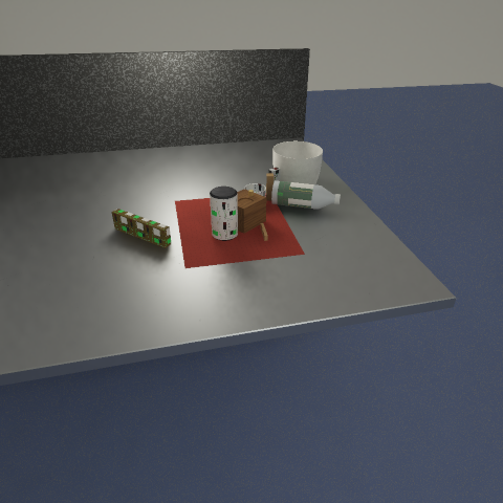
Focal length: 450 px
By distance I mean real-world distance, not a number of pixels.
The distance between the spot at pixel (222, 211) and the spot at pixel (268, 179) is 10.1 in.
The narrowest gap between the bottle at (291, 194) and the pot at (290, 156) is 1.3 in.
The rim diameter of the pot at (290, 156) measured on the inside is 5.8 in.
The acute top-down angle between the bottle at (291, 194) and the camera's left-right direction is 14°.
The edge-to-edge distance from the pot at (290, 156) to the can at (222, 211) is 10.1 in.
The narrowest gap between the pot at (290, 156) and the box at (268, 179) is 1.7 in.
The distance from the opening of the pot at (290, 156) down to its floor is 4.5 in.
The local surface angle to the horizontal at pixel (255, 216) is 90°.
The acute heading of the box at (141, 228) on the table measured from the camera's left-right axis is 32°.
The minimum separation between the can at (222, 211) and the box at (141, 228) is 4.1 in.
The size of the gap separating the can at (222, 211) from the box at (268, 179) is 7.4 in.
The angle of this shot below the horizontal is 33°.
